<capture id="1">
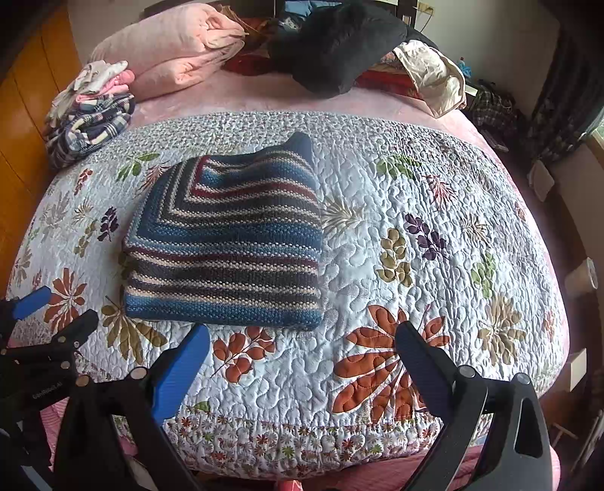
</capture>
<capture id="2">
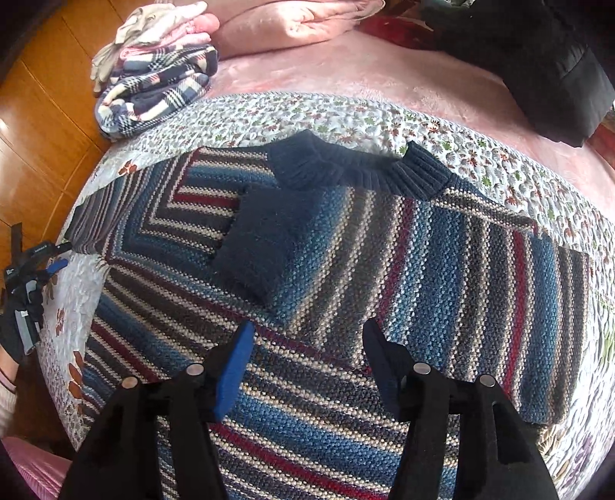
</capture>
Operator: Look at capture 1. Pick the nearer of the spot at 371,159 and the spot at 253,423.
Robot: The spot at 253,423.
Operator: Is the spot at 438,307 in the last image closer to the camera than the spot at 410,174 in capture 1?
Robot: Yes.
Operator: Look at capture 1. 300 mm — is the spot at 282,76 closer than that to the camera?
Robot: No.
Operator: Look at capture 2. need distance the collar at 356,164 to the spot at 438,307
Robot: 145 mm.
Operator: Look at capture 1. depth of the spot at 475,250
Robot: 319 mm.
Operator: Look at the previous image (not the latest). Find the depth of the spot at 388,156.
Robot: 405 mm.
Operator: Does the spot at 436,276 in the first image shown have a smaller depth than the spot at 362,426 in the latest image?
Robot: No.
